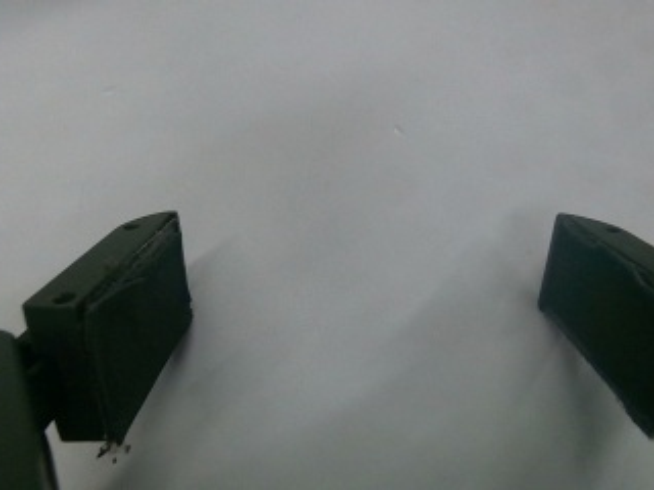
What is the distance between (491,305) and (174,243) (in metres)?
0.071

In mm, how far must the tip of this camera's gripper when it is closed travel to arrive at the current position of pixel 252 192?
29

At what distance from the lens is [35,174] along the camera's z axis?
0.118 meters

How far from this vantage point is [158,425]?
9.3cm

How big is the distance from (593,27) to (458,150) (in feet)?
0.229

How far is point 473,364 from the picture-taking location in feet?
0.319

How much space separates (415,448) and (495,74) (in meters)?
0.107

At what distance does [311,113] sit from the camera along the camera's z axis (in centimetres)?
12.6

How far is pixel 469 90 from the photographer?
0.425 ft

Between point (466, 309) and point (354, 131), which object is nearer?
point (466, 309)

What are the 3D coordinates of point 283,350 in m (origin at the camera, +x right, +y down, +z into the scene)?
(-0.010, 0.023, 0.099)

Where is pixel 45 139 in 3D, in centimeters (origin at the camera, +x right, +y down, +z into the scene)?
(-7.7, -2.9, 12.3)

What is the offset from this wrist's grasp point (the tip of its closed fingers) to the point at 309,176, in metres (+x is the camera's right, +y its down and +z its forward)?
(-0.012, -0.014, 0.010)

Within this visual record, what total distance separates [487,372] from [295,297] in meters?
0.046

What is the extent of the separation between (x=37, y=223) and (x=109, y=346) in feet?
0.212

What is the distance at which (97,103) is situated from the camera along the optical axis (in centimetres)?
12.8

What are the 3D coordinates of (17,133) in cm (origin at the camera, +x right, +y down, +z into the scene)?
(-8.5, -3.1, 12.4)

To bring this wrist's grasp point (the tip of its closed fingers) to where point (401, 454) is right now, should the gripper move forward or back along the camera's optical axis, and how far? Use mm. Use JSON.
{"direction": "back", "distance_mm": 18}

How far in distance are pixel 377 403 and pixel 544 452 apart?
3.6 centimetres

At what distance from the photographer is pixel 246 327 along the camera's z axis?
101 millimetres

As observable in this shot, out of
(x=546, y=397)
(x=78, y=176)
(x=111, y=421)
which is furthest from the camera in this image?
(x=78, y=176)

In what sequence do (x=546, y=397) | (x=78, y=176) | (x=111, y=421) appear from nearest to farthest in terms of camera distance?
1. (x=111, y=421)
2. (x=546, y=397)
3. (x=78, y=176)

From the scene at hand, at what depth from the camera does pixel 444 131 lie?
0.124 metres

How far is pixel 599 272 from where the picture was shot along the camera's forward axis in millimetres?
74

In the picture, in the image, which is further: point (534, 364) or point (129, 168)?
point (129, 168)

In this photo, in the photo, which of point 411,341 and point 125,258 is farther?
point 411,341

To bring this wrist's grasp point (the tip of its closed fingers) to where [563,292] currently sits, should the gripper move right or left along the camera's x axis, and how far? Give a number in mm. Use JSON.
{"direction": "right", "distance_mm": 38}
